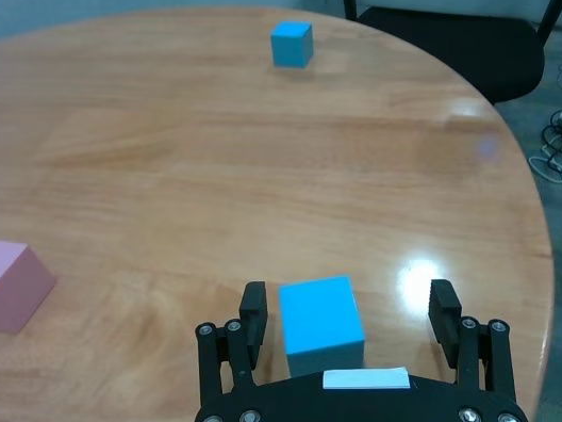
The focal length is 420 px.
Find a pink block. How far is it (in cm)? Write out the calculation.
Pixel: (20, 281)
Edges: (20, 244), (20, 329)
Span in pixels = 329 - 244 = 85 px
True span ~ 4.0 cm
Depth = focal length * true span / span in pixels = 420 * 4.0 / 85 = 19.8 cm
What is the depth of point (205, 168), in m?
0.279
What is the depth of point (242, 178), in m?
0.270
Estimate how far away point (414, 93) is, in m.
0.340
